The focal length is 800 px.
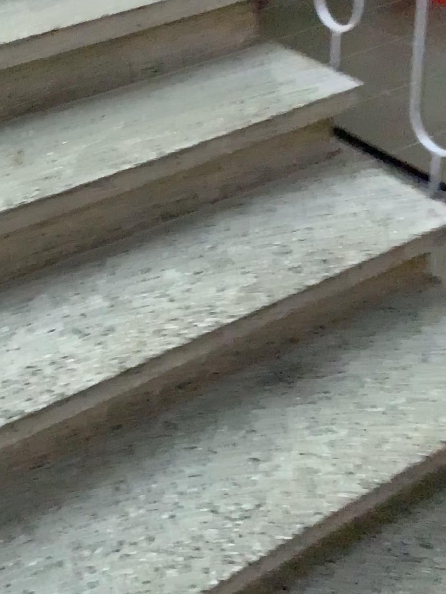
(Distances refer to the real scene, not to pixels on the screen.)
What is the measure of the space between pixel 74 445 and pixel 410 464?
0.54m

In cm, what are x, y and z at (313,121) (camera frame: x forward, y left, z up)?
(163, -18, 36)

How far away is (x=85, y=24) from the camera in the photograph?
155 centimetres

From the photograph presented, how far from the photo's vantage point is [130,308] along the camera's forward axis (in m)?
1.34

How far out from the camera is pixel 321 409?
1.35m

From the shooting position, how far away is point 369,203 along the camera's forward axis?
1579mm

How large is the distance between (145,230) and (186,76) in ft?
1.29

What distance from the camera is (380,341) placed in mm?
1481

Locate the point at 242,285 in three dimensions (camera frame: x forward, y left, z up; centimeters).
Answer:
(138, -3, 2)

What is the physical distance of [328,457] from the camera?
126 centimetres

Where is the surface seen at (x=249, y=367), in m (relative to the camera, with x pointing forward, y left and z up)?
(1.44, -0.05, -0.13)

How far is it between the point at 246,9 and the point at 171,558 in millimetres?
1207

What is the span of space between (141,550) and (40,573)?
15cm

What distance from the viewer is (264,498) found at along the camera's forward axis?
3.96 ft

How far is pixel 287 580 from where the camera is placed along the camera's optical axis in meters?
1.26

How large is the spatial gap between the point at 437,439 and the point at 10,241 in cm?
79

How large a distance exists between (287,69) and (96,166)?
0.53 m

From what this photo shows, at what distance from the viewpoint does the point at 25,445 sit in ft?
4.04
